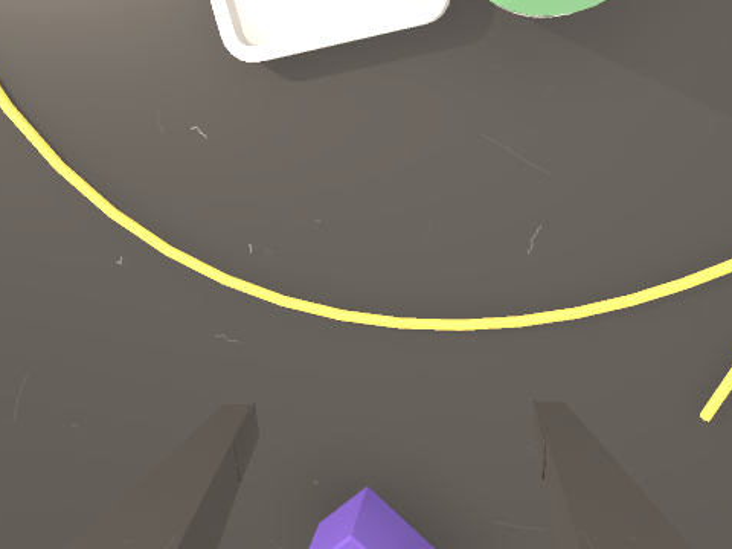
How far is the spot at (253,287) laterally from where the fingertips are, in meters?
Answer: 0.064 meters to the left
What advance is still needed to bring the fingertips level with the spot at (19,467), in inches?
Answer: about 5.3 inches
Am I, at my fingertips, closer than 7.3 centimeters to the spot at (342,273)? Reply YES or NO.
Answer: NO
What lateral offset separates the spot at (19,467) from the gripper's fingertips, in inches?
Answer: 7.6 inches to the left
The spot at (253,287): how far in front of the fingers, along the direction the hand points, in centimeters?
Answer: about 11.8 centimeters
